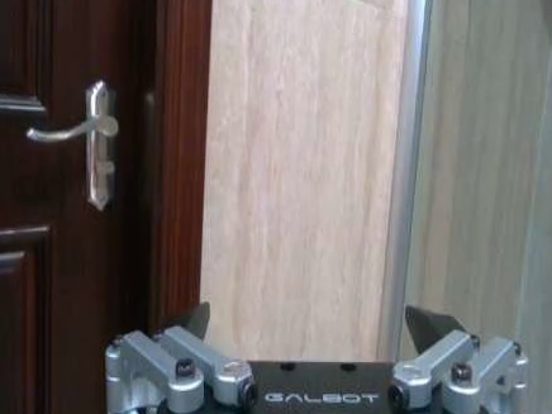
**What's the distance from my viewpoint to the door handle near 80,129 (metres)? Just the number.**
0.594

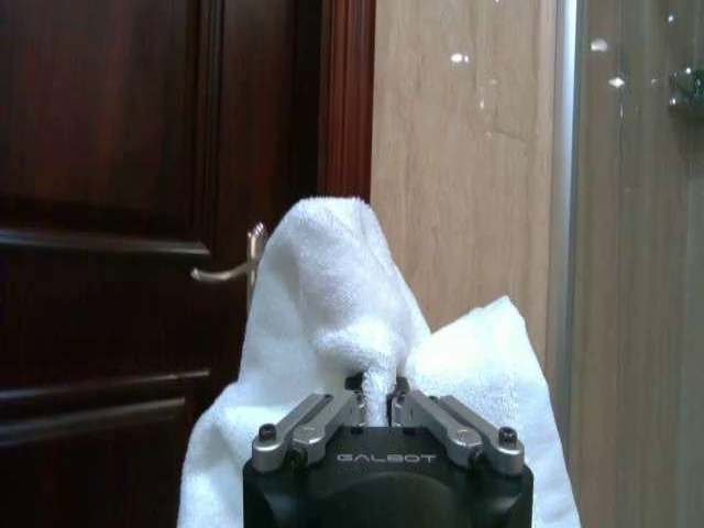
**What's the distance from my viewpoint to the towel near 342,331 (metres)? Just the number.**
0.197

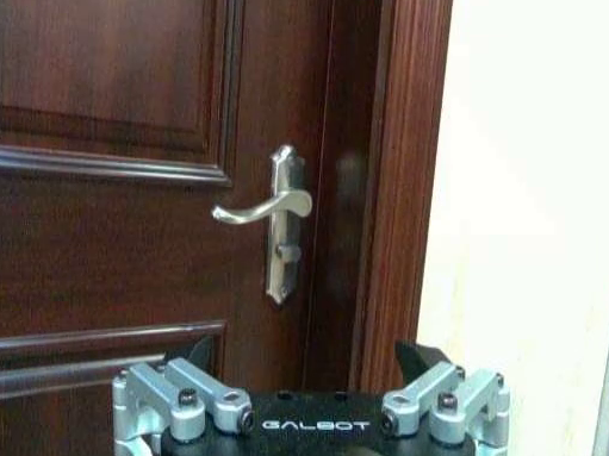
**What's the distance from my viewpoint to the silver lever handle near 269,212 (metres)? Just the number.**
0.434

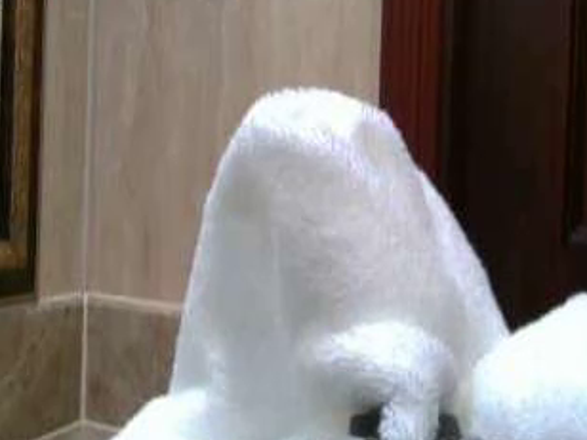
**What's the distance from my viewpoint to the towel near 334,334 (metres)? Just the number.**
0.210

